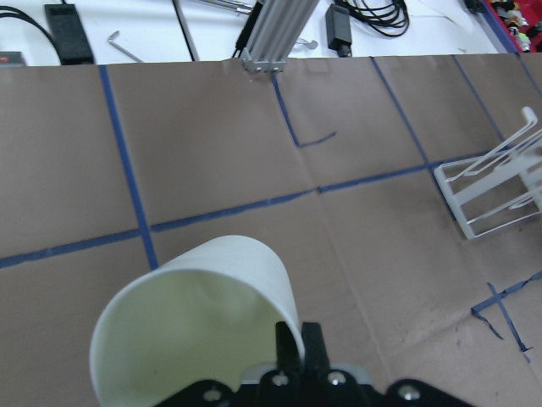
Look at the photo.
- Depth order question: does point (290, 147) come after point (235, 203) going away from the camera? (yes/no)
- yes
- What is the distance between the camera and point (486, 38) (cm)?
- 121.8 cm
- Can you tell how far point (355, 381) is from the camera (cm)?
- 11.4 cm
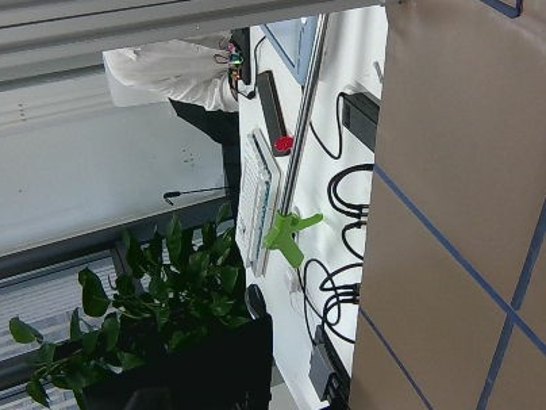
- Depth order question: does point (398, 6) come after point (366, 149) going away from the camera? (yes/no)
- no
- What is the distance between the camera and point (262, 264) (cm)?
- 149.3 cm
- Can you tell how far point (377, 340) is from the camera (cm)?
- 83.9 cm
